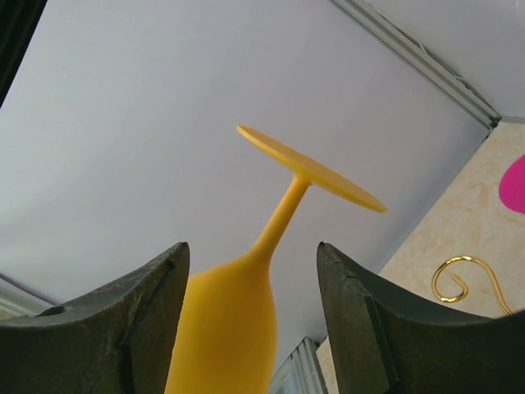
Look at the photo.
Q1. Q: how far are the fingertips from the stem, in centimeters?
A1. 1.3

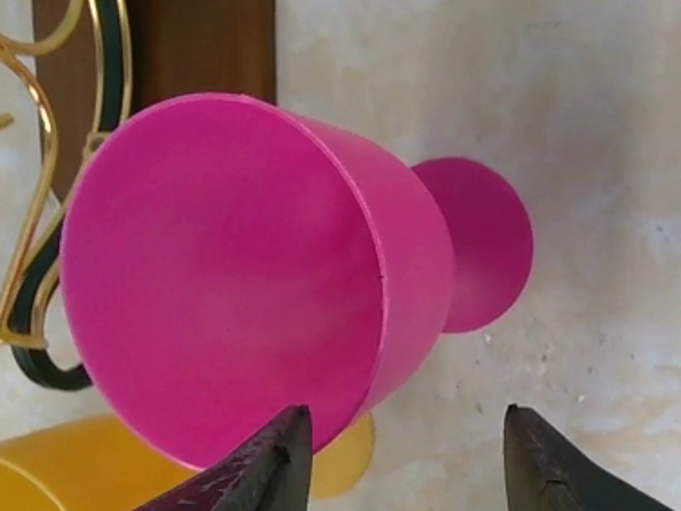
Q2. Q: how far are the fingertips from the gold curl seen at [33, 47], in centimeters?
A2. 18.3

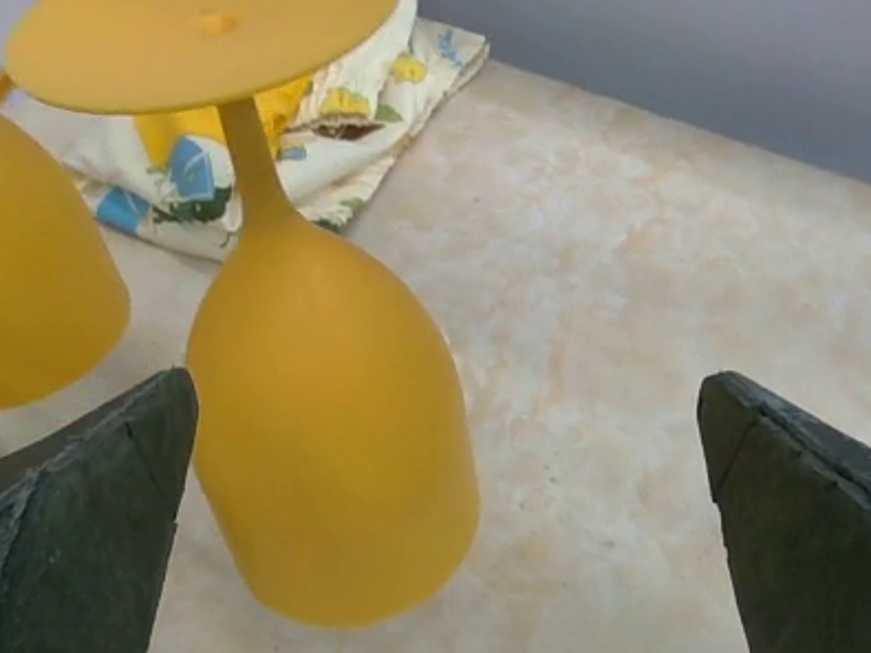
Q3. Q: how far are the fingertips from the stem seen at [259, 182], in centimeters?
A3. 7.1

